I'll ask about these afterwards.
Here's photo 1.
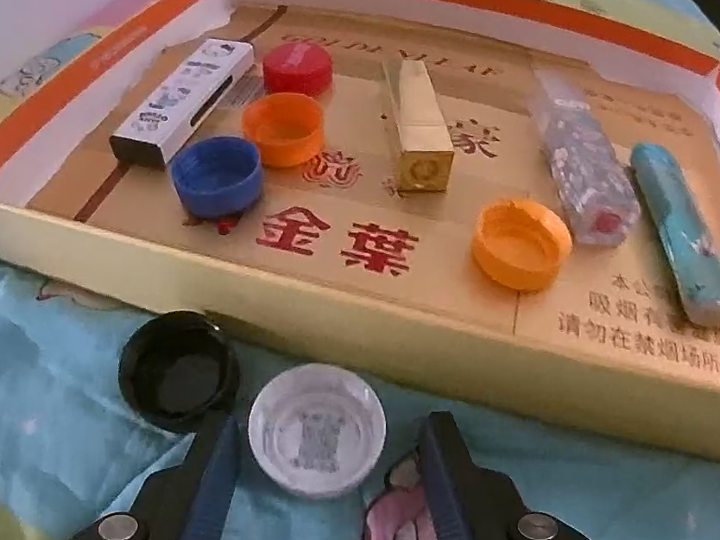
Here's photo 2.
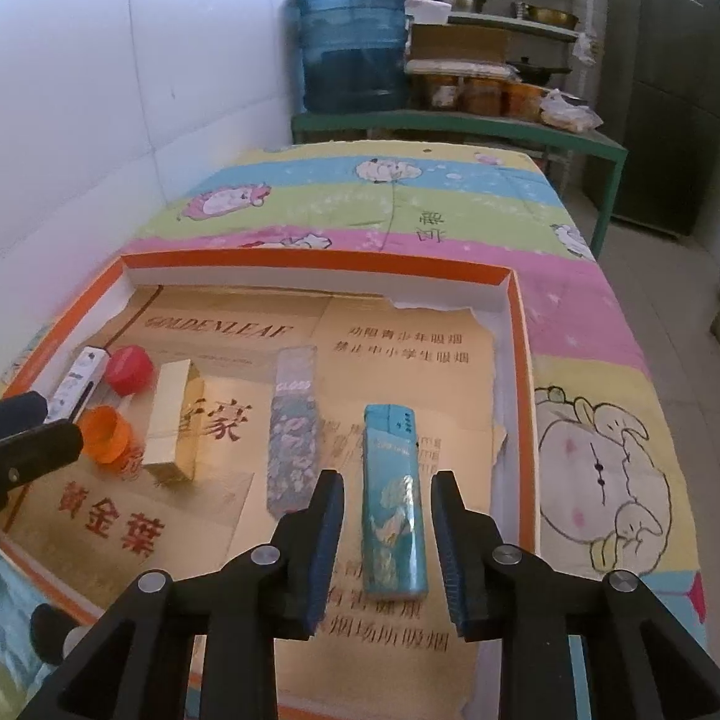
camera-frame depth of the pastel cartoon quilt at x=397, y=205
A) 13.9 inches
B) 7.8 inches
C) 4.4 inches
A
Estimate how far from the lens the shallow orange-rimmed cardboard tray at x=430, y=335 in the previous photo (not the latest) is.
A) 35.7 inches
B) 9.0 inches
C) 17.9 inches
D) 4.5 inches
D
